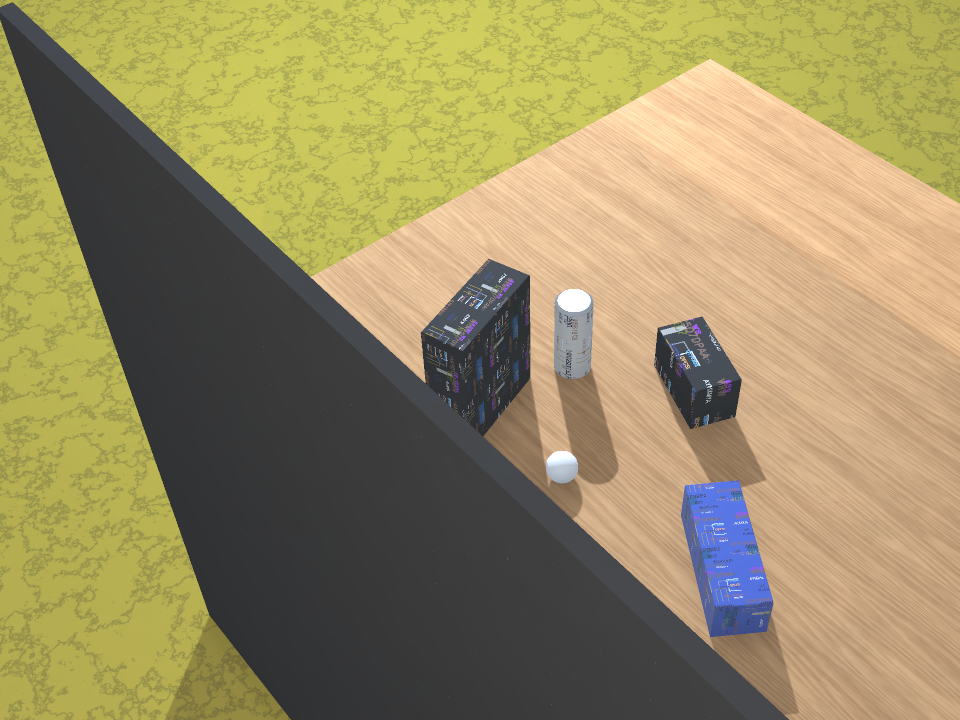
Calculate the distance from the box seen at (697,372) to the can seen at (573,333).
0.6 feet
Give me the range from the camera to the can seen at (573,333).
5.7 feet
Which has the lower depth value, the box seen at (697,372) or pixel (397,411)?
Pixel (397,411)
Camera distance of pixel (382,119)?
11.0 feet
